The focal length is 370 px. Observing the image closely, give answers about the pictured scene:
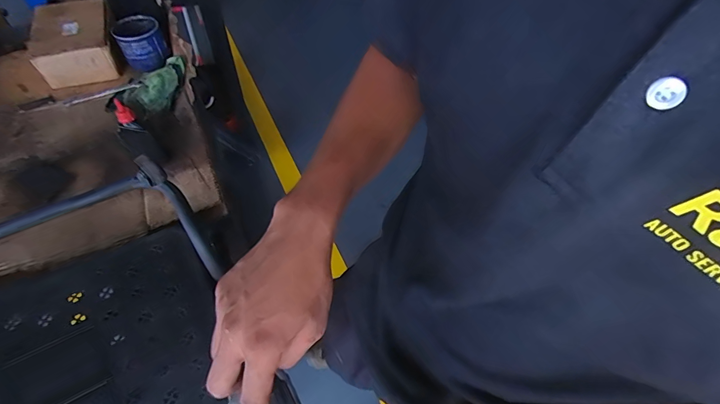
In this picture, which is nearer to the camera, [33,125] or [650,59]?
[650,59]

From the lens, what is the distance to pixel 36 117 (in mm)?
784

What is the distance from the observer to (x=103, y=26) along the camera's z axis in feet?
3.094

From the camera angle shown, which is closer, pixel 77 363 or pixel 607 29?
pixel 607 29

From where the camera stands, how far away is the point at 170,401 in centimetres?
42.3

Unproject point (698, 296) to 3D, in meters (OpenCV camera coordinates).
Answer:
(0.155, 0.043, 0.168)

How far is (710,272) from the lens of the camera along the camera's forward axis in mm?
161

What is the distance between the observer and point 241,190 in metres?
1.660

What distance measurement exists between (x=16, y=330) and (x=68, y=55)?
634 millimetres

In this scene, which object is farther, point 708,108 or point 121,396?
point 121,396

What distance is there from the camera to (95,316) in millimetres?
459

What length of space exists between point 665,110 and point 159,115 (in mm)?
857

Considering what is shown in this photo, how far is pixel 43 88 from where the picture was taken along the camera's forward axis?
84.9 cm

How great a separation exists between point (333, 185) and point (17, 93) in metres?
0.964

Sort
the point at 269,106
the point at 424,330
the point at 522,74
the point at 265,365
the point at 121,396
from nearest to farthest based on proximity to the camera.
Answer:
the point at 522,74, the point at 265,365, the point at 424,330, the point at 121,396, the point at 269,106

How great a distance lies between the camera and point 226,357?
0.283m

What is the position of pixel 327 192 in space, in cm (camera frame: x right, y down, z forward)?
(-2.8, -0.8, 32.3)

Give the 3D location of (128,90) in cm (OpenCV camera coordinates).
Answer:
(-51.6, -24.8, 82.4)

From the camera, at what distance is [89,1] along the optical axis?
0.928m

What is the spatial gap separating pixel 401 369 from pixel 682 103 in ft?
1.084

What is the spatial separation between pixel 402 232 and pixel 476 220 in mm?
132

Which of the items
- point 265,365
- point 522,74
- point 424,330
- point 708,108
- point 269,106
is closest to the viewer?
point 708,108

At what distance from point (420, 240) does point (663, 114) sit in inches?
8.44
